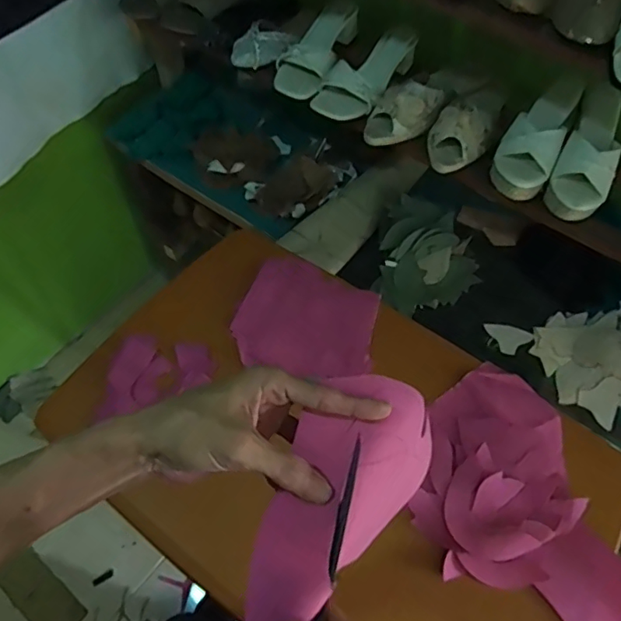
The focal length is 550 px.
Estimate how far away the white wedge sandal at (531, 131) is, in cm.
82.8
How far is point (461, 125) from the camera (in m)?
0.84
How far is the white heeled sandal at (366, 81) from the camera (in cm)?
92.5
